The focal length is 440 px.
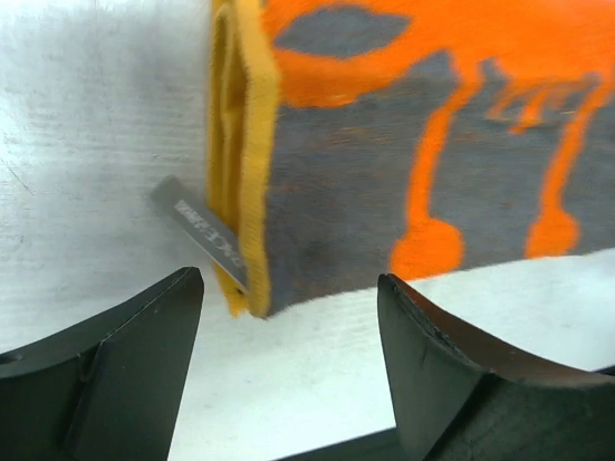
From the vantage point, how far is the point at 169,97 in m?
0.15

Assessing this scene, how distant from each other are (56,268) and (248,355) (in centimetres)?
9.3

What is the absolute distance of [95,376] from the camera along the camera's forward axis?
0.08 metres

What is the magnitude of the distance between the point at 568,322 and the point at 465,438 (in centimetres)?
30.5

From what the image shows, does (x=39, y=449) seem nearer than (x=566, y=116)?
Yes

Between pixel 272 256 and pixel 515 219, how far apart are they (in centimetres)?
13.4

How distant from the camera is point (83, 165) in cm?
14.5

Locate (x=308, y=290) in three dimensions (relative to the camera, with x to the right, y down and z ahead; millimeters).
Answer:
(0, 24, 175)

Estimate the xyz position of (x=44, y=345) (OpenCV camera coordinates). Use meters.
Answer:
(-0.050, 0.022, 0.082)

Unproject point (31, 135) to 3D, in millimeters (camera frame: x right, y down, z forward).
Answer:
(-86, -30, 135)

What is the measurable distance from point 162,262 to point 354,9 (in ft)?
0.37

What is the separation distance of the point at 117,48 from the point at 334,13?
68mm

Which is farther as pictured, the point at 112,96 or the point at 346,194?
the point at 346,194

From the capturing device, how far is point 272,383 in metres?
0.22

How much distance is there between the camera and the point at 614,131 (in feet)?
0.73

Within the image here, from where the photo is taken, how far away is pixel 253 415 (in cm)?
22.5

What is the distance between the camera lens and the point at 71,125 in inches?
5.46

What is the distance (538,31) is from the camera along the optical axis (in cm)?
17.7

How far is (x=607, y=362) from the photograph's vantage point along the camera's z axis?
0.38 m

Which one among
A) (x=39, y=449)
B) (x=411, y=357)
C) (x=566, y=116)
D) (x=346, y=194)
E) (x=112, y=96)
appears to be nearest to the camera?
(x=39, y=449)

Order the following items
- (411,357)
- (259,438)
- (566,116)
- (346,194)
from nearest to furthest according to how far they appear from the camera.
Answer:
(411,357), (346,194), (566,116), (259,438)

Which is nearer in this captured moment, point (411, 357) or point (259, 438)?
point (411, 357)

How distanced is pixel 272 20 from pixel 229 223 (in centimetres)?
7.1
